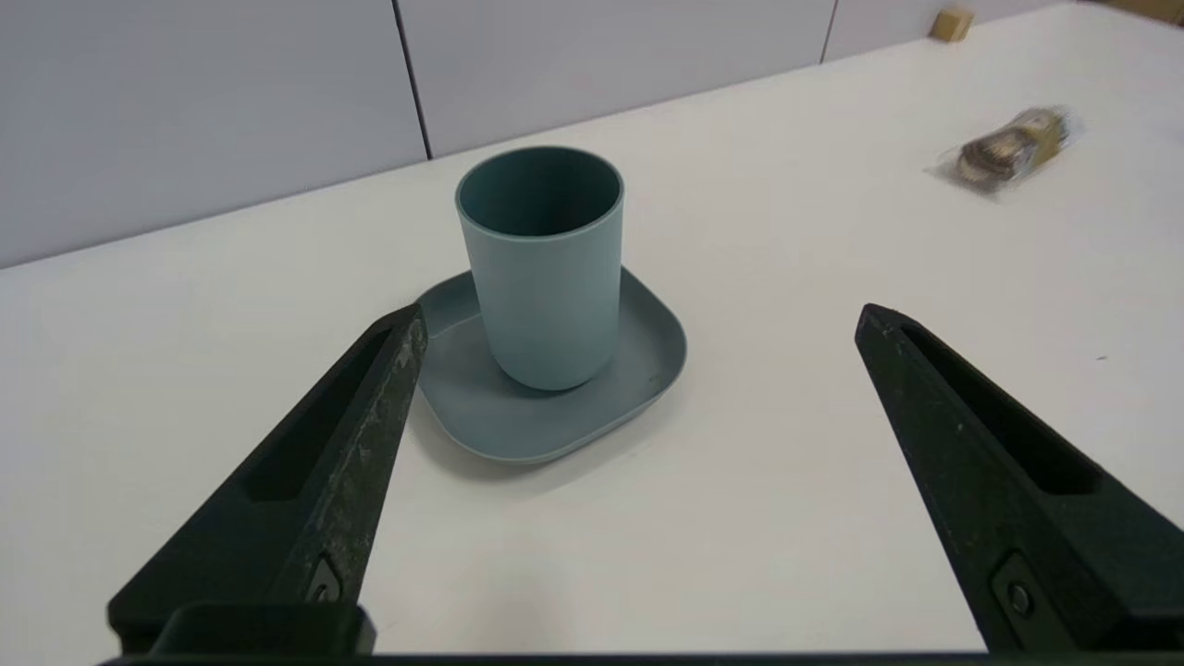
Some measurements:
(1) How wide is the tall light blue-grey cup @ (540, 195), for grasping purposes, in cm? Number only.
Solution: 6.5
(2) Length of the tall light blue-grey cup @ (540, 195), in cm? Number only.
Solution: 11.7
